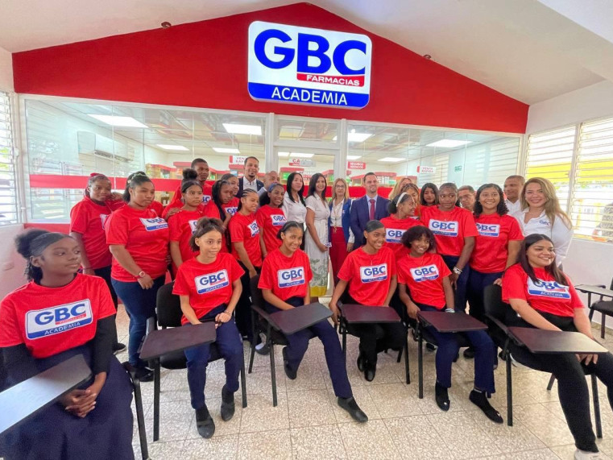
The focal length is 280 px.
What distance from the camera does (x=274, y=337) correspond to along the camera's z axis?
2.21 m

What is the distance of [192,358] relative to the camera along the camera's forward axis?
6.12 ft

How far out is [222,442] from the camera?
5.94 feet

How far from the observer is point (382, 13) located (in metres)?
3.73

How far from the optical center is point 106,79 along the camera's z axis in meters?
3.79

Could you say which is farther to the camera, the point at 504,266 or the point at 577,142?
the point at 577,142

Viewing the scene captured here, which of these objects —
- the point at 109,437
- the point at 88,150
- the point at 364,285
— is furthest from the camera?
the point at 88,150

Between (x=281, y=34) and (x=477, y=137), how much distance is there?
360 cm

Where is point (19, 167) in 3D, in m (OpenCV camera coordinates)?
(-3.76, -0.82, 3.71)

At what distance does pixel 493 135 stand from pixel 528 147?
66 centimetres

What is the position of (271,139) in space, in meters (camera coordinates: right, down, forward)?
(-0.51, -1.35, 4.16)

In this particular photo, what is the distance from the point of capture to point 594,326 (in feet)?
11.8

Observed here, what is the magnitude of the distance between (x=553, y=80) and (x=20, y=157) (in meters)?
7.38

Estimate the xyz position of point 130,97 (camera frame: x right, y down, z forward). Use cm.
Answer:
(-241, -183, 385)

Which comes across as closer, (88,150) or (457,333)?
(457,333)

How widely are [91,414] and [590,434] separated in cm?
281

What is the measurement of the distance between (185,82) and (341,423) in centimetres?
443

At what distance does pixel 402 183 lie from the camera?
332 cm

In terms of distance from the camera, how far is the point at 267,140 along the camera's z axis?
4.16 meters

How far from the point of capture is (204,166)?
126 inches

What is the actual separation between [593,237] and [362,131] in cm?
356

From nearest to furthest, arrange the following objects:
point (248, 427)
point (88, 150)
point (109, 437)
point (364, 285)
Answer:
point (109, 437) → point (248, 427) → point (364, 285) → point (88, 150)

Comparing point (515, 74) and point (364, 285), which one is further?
point (515, 74)
